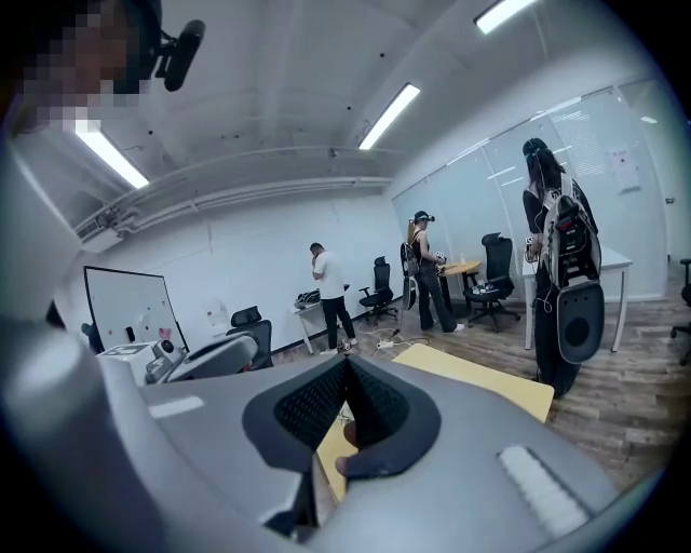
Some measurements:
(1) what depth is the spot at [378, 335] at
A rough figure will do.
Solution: ~8 ft
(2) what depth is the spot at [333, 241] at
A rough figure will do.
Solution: ~10 ft
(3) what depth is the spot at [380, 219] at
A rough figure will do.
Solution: ~11 ft
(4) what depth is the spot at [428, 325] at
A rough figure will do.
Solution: ~7 ft
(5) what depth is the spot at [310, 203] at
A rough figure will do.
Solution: ~9 ft
